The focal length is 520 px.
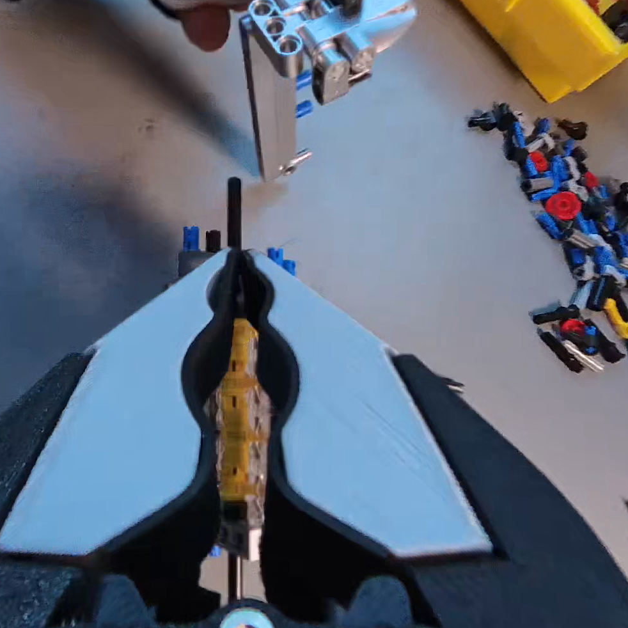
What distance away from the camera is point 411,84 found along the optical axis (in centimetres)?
30.0

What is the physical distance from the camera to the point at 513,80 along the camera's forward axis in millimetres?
338

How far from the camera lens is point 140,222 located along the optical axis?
20.4 centimetres

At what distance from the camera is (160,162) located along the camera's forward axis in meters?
0.217

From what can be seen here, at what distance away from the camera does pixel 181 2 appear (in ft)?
0.551

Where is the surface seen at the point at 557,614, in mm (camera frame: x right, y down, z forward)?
(26, 34, 62)

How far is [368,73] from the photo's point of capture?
14.5 centimetres

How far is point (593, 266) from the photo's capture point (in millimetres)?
297

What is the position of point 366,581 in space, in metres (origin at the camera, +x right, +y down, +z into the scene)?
(0.005, 0.031, 0.062)

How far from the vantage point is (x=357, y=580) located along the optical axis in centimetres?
6.9

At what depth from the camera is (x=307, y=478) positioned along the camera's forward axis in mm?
74
